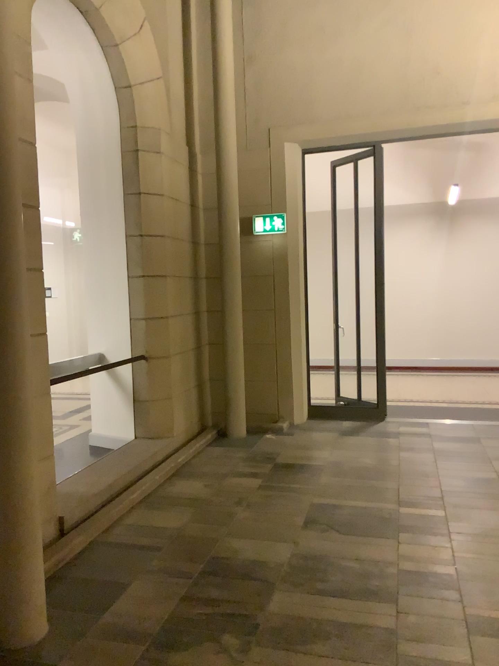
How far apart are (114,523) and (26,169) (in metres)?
2.33

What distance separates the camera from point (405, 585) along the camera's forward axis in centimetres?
280

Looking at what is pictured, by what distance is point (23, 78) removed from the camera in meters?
2.39

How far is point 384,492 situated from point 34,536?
2.54 meters

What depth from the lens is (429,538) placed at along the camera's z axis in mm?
3295

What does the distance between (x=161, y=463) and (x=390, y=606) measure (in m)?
2.57

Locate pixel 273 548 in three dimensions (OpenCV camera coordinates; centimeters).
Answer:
(14, 131, 324)

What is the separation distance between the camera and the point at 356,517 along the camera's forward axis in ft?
11.9

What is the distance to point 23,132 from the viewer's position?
7.88 feet

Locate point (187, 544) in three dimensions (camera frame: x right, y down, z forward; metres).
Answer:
(-0.37, 1.32, 3.35)

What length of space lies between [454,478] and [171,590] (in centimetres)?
244

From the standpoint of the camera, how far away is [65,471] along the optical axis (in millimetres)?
4527

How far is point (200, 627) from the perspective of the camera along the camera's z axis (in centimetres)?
251

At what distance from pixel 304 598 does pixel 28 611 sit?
4.19ft

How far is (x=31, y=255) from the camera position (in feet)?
7.99

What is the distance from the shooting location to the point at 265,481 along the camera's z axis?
14.4 ft

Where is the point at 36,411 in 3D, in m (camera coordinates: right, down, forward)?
(-0.95, 0.38, 2.46)
